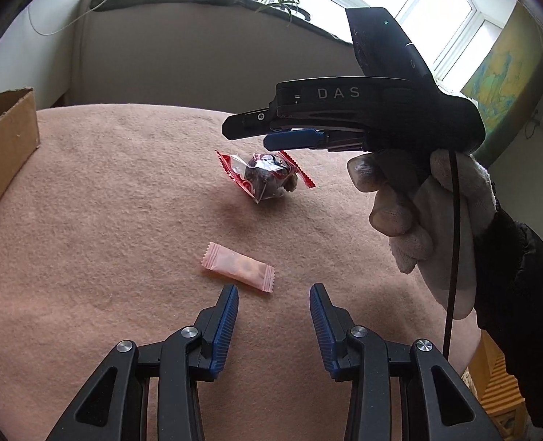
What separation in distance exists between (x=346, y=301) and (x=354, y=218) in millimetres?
101

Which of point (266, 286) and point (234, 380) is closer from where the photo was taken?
point (234, 380)

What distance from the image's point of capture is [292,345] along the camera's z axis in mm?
123

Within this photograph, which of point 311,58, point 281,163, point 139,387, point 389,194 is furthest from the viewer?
point 311,58

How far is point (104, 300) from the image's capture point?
95 millimetres

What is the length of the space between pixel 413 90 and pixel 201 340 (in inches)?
5.86

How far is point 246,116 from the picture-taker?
14.4cm

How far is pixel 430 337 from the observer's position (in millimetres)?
169

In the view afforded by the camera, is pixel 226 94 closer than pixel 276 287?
No

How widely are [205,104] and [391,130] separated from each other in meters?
0.671

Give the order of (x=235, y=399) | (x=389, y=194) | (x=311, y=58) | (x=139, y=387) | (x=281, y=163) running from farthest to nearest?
(x=311, y=58) → (x=281, y=163) → (x=389, y=194) → (x=235, y=399) → (x=139, y=387)

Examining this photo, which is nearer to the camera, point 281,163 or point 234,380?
point 234,380

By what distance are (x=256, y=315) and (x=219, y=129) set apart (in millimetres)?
197

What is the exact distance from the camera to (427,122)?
87mm

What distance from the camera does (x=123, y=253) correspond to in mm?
116

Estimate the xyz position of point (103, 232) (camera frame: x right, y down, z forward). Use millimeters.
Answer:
(-110, 6, 117)

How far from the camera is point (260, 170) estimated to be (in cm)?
17.4

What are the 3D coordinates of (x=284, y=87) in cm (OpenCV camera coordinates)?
(0.7, -6.9, 10.2)

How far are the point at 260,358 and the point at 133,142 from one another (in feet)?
0.675

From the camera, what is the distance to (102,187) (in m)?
0.134

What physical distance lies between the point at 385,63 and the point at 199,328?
0.170 meters

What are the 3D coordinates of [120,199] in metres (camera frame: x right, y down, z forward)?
(-0.110, -0.017, 0.136)

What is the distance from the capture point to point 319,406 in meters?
0.101
